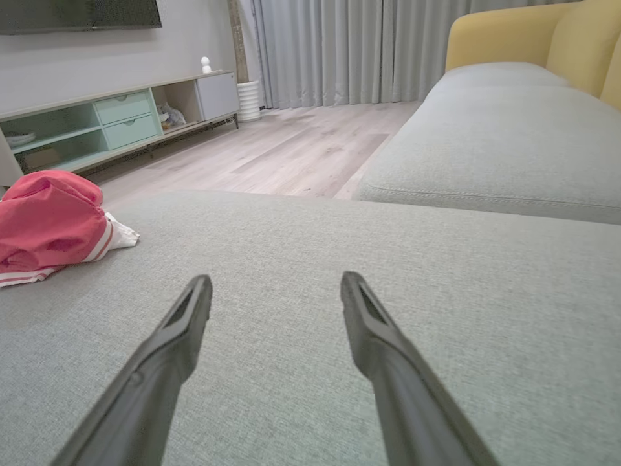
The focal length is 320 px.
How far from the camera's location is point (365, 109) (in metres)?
3.360

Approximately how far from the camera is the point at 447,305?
0.235 meters

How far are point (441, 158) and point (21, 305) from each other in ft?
2.154

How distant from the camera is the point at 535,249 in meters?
0.296

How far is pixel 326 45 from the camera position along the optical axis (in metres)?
3.525

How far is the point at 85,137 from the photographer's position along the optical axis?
1.951 m

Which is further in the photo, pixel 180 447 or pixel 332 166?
pixel 332 166

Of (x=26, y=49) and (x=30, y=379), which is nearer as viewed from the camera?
(x=30, y=379)

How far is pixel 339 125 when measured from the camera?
2.756 m

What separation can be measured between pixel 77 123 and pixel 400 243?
2.346 metres

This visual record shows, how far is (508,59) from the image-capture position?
7.592 feet

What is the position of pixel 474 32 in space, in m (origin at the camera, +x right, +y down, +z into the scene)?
(1.095, -1.349, 2.355)

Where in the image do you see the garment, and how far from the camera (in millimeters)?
(31, 226), 274 millimeters

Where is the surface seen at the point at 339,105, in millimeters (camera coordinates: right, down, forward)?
(311, -1397, 3708)

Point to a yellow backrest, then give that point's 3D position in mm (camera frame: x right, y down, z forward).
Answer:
(582, 38), at (1156, -827, 1500)

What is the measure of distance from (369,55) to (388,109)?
70.9 centimetres

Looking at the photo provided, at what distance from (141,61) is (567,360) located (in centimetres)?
302.0

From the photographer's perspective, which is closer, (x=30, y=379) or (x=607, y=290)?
(x=30, y=379)

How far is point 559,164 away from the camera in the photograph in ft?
1.780
